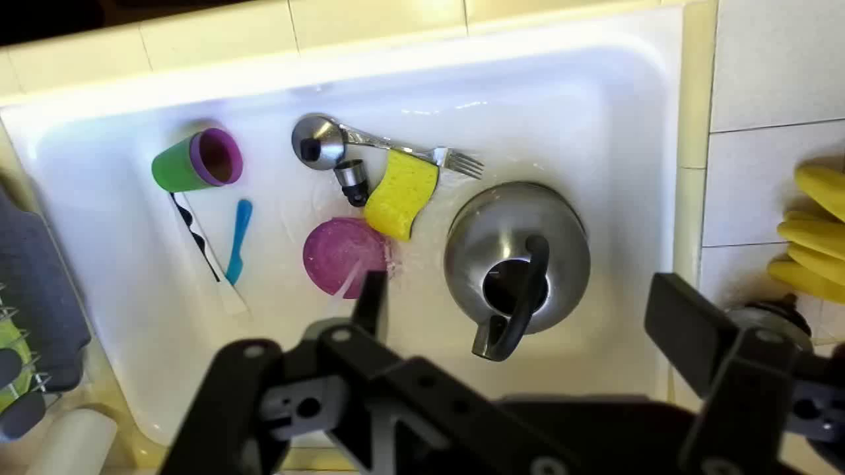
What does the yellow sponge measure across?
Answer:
The width of the yellow sponge is 71 millimetres.
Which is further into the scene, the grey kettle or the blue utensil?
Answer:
When the grey kettle and the blue utensil are compared by camera distance, the farther is the blue utensil.
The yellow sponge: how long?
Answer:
Along its longest axis, the yellow sponge measures 119 millimetres.
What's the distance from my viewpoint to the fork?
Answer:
The fork sits 635 millimetres from the camera.
